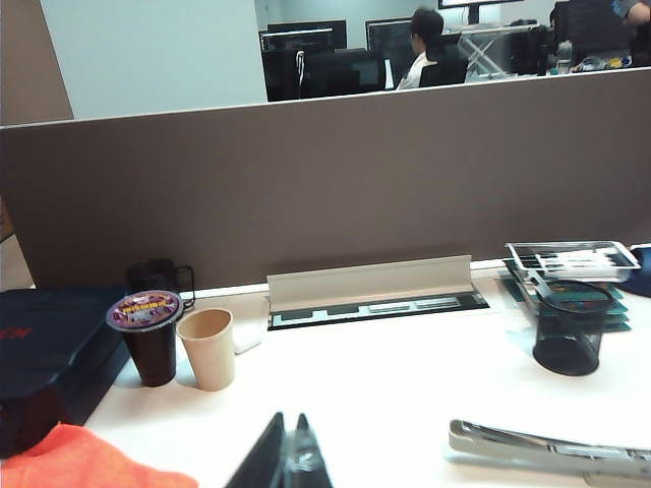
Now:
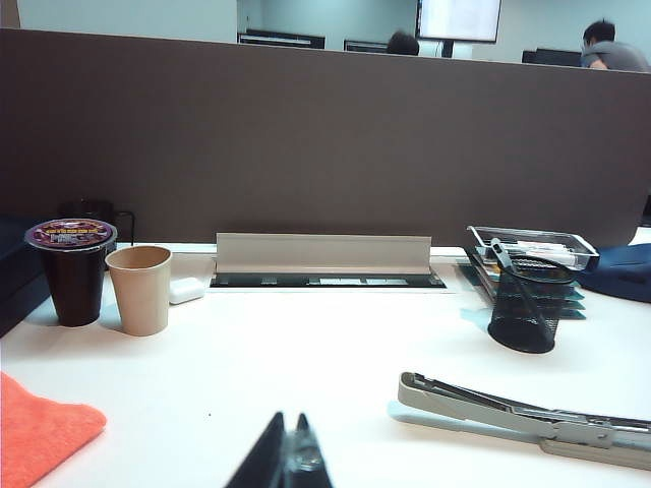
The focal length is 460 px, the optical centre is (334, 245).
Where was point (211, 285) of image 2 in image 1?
[268, 328]
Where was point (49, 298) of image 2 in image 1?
[130, 360]
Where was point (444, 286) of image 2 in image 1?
[487, 305]
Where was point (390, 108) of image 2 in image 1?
[415, 139]
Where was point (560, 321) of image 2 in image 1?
[604, 336]
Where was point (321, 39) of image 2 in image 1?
[343, 22]
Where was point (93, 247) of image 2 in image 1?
[165, 322]
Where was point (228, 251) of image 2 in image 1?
[279, 291]
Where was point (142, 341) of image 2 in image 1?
[216, 395]
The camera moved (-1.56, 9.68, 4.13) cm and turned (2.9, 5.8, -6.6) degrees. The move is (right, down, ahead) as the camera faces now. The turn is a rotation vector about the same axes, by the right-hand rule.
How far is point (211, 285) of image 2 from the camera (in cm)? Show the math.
Match in image 1: (268, 328)
Lens distortion: small
With the camera's turn undone = (268, 328) rotated by (-2.9, -5.8, 6.6) degrees = (208, 343)
Parallax in y = 343 - 285 = 58 px
Pixels from centre = 343 - 245 = 98 px
Depth = (focal length * move down - pixels from centre * move ahead) / parallax = (460 * 9.68 - 98 * 4.13) / 58 = (4452.8 - 404.74) / 58 = 4048.06 / 58 = 69.8 cm
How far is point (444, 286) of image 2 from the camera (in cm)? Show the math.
Match in image 1: (487, 305)
Lens distortion: small
With the camera's turn undone = (487, 305) rotated by (-2.9, -5.8, 6.6) degrees = (429, 341)
Parallax in y = 341 - 286 = 55 px
Pixels from centre = 341 - 245 = 96 px
Depth = (focal length * move down - pixels from centre * move ahead) / parallax = (460 * 9.68 - 96 * 4.13) / 55 = (4452.8 - 396.48) / 55 = 4056.32 / 55 = 73.8 cm
